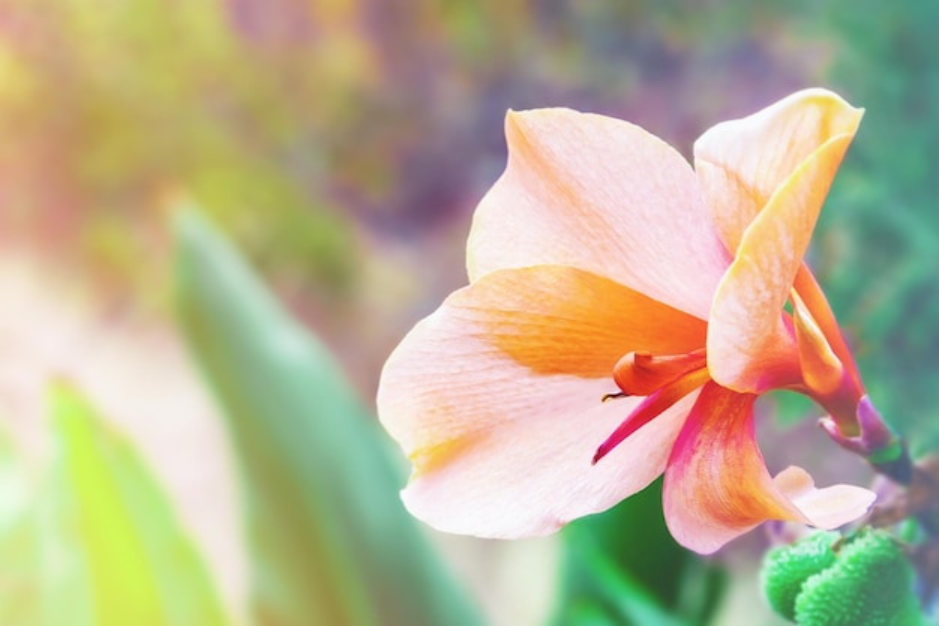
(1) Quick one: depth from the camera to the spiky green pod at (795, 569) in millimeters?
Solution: 249mm
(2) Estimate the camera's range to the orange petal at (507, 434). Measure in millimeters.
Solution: 245mm
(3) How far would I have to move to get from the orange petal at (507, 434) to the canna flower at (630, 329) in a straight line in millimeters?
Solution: 28mm
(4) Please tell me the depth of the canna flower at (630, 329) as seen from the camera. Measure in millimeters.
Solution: 238mm
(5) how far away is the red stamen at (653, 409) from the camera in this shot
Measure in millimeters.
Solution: 229mm
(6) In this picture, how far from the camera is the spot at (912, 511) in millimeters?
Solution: 253mm
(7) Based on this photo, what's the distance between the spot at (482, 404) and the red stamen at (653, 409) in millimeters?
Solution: 31mm
